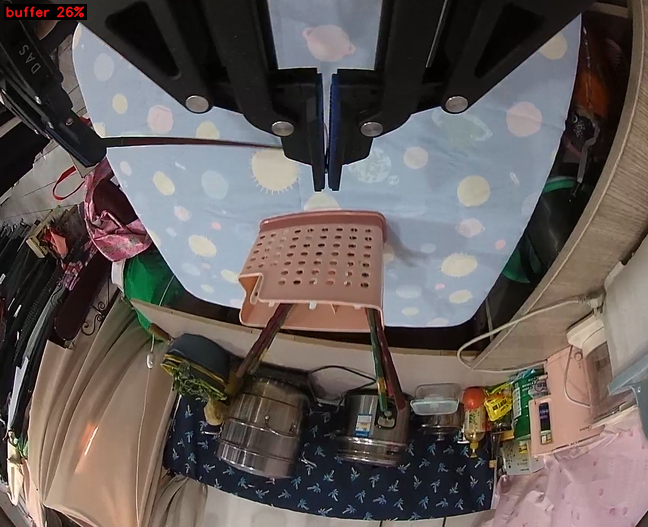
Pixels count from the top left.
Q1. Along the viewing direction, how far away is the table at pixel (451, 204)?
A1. approximately 32.8 centimeters

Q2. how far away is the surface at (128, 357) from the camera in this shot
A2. approximately 108.0 centimeters

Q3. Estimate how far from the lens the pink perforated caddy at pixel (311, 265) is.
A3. approximately 32.1 centimeters

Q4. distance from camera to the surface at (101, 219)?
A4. approximately 88.7 centimeters

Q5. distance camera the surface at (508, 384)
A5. approximately 67.5 centimeters

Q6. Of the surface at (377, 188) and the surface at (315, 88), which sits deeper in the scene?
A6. the surface at (377, 188)

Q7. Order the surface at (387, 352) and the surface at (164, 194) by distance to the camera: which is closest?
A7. the surface at (387, 352)

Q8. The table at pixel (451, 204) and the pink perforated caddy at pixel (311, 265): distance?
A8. approximately 19.9 centimeters

